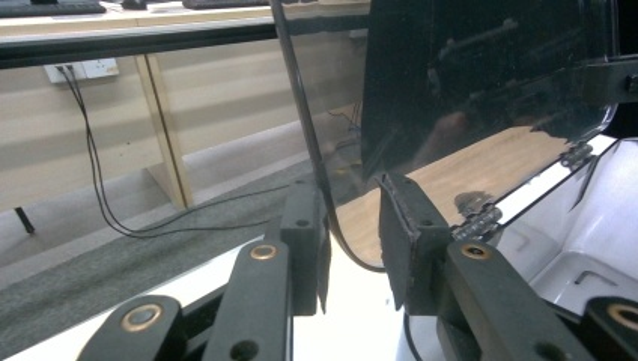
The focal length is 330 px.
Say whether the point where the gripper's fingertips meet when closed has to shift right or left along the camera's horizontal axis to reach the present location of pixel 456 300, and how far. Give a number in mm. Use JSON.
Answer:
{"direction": "right", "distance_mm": 19}

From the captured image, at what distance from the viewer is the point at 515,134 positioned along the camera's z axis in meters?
0.19

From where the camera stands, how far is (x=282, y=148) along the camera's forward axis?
6.012 feet

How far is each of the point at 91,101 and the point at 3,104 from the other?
0.19 meters

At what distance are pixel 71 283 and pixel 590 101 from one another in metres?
1.35

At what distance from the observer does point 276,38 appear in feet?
2.90

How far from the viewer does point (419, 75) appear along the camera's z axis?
15.3 cm

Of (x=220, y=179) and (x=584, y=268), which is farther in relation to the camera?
(x=220, y=179)

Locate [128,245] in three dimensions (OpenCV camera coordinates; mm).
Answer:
(-704, 240, 1198)

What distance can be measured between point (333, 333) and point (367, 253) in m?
0.09

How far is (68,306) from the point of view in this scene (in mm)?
988

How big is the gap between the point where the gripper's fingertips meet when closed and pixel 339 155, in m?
0.02

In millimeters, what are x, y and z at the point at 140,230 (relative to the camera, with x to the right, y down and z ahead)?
(-698, 195, 1268)

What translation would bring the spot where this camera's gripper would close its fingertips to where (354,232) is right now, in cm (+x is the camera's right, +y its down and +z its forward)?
(0.3, 1.1, 0.4)

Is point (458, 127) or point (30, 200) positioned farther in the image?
point (30, 200)

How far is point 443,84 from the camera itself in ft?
0.54

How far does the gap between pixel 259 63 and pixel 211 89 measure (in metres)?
0.22

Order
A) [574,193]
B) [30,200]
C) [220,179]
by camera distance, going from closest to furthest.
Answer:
[574,193] < [30,200] < [220,179]

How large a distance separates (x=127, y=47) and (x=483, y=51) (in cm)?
74.1

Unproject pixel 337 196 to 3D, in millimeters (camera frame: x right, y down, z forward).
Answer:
(6, 5, 114)

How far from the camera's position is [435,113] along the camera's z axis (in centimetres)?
16.4

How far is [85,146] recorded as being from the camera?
3.326 feet

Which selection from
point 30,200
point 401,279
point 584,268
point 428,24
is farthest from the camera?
point 30,200

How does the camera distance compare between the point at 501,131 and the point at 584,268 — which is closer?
the point at 501,131

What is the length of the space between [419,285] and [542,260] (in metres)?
0.20

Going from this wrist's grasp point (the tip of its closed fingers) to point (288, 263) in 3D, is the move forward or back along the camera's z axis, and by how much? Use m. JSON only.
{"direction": "back", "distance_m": 0.045}

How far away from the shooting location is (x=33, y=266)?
1.11 m
